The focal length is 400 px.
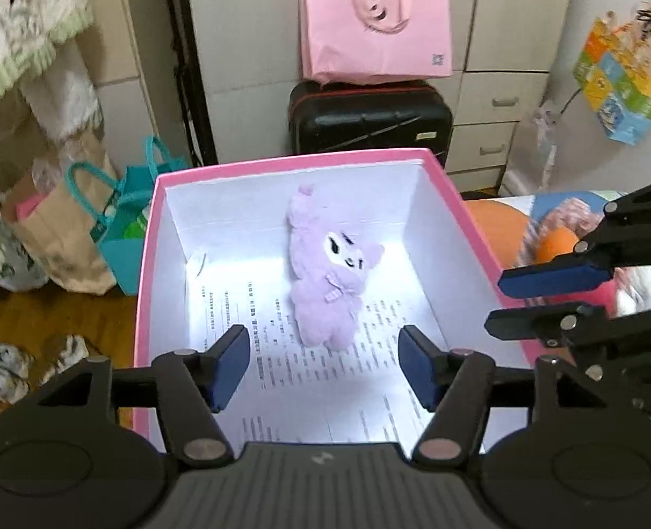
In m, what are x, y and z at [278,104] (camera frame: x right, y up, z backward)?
(-0.115, 0.389, -0.921)

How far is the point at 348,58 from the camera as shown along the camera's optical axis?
28.59 inches

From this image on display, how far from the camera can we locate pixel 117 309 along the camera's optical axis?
1041 millimetres

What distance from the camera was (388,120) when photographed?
777 millimetres

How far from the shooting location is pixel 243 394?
273 mm

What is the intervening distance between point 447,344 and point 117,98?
40.14 inches

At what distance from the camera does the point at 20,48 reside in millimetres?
491

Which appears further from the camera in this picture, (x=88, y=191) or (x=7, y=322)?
(x=7, y=322)

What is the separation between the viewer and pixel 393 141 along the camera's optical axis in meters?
0.81

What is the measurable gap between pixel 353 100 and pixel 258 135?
305 millimetres

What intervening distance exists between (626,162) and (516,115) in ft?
1.38

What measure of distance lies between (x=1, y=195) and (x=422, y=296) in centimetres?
112.0

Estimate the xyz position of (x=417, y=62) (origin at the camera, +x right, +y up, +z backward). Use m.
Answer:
(0.194, 0.420, -0.747)

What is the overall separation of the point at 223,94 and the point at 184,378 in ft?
2.99

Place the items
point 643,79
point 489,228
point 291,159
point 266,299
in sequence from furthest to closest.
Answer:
point 643,79 > point 489,228 > point 266,299 > point 291,159

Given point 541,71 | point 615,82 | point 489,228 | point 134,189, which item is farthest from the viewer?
point 541,71

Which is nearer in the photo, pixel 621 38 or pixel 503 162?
pixel 621 38

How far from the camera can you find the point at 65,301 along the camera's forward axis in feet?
3.44

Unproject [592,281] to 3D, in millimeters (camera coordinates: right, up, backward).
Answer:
(131, -10, -165)

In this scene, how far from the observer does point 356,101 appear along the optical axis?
77.8cm

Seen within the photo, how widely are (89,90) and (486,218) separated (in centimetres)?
97.0

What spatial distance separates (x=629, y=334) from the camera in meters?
0.11

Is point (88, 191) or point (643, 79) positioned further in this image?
point (88, 191)
